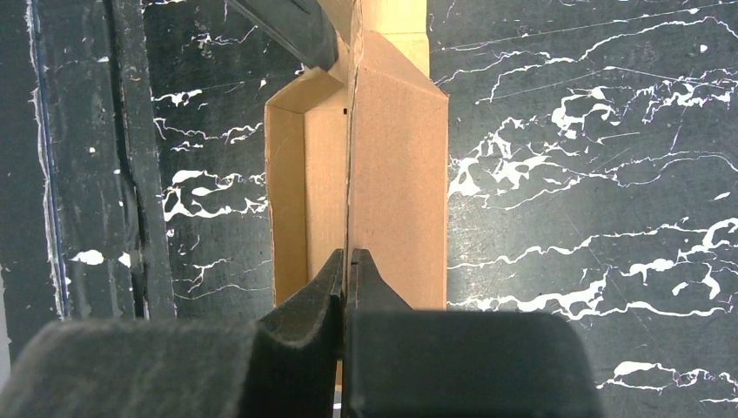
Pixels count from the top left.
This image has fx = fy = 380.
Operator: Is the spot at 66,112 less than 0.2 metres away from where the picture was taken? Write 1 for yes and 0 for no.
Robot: 0
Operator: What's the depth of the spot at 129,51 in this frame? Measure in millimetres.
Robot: 313 millimetres
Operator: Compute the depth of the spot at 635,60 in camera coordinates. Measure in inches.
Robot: 10.4 inches
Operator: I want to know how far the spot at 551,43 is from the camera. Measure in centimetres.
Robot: 27.0 centimetres
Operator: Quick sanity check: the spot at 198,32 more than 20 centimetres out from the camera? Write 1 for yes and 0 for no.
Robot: 1
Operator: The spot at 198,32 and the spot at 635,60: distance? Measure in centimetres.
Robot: 33.1 centimetres
